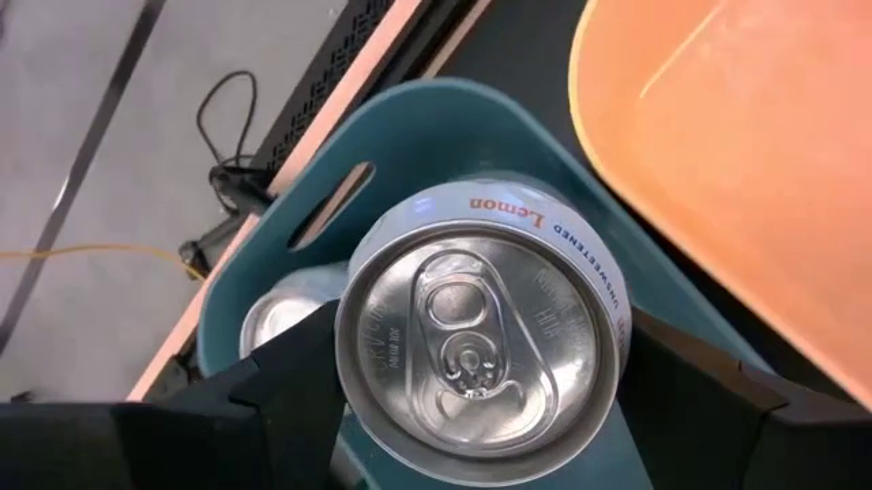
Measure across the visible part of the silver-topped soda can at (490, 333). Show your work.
True size ≈ 5.7 cm
Opposite edges: (344, 298), (623, 366)
Size in the image = sqrt((623 - 344)^2 + (366 - 298)^2) = 287 px
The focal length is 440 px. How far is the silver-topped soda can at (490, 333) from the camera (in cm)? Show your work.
Depth = focal length * true size / size in the image = 440 * 5.7 / 287 = 8.7 cm
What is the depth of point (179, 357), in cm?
34.9
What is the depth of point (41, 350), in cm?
177.7
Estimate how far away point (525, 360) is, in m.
0.09
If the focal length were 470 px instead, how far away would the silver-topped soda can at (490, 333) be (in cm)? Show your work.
Depth = focal length * true size / size in the image = 470 * 5.7 / 287 = 9.3 cm
